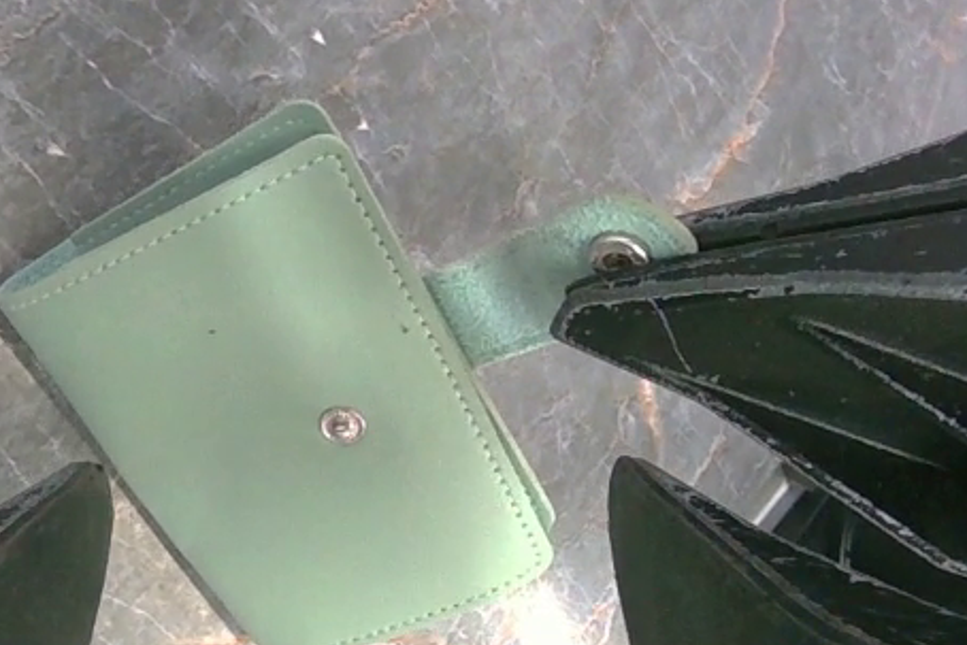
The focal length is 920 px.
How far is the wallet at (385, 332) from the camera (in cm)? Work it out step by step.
Real size ≈ 10.6 cm
Edge pixels: (245, 129), (546, 565)
Apparent size = √((546 - 245)² + (565 - 129)²) = 530 px
Distance = focal length · real size / apparent size = 920 · 10.6 / 530 = 18.4 cm
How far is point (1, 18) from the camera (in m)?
0.182
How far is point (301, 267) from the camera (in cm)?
16.4
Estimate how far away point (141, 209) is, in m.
0.169
